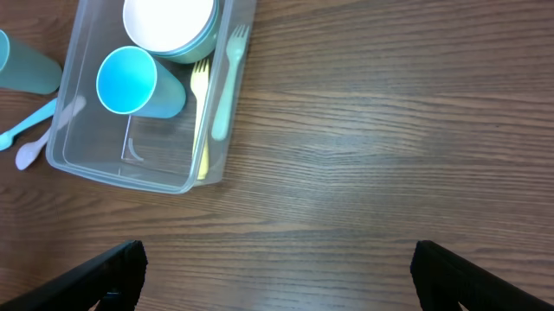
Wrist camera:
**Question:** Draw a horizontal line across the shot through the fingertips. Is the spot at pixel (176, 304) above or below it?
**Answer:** Below

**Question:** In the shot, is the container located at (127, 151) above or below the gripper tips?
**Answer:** Above

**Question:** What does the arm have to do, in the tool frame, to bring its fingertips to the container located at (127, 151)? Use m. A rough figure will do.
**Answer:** left: 0.21, down: 0.09, forward: 0.29

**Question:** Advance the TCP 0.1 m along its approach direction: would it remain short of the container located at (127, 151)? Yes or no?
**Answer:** Yes

